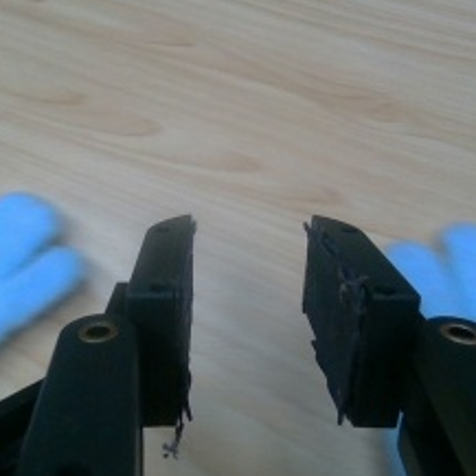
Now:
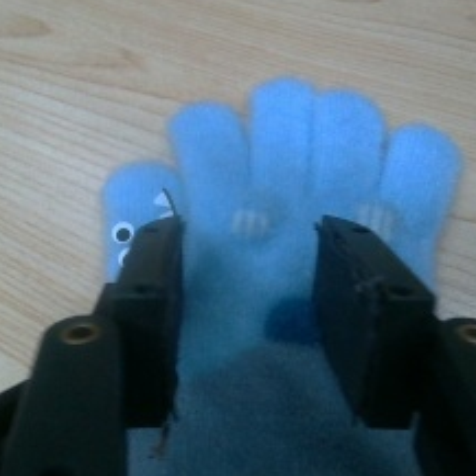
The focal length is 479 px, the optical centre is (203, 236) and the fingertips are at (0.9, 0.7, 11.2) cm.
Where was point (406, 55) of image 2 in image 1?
out of view
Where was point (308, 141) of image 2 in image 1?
out of view
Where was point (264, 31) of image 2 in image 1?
[436, 180]
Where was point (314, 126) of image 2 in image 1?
out of view
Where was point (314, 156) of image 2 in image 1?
out of view
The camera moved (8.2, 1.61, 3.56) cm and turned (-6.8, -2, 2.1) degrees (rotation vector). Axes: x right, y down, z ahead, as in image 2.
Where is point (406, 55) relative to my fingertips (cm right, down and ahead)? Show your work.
Same point in image 1: out of view, so can't triangulate
Estimated depth: about 14.6 cm
Right of the camera = (x - centre x) * depth / focal length = (406 - 203) * 14.6 / 479 = 6.2 cm
Down from the camera = (y - centre y) * depth / focal length = (55 - 236) * 14.6 / 479 = -5.5 cm
From the fingertips = (right, down, depth) - fingertips = (6.2, -5.5, 14.6) - (0.9, 0.7, 11.2) = (5.3, -6.2, 3.4) cm
Is that point where the fingertips would close? no
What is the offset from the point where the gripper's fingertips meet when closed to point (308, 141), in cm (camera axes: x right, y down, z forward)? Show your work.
Same point in image 1: out of view, so can't triangulate
Estimated depth: about 12.4 cm
Right of the camera = (x - centre x) * depth / focal length = (308 - 203) * 12.4 / 479 = 2.7 cm
Down from the camera = (y - centre y) * depth / focal length = (141 - 236) * 12.4 / 479 = -2.5 cm
From the fingertips = (right, down, depth) - fingertips = (2.7, -2.5, 12.4) - (0.9, 0.7, 11.2) = (1.8, -3.2, 1.2) cm
Is that point where the fingertips would close? no
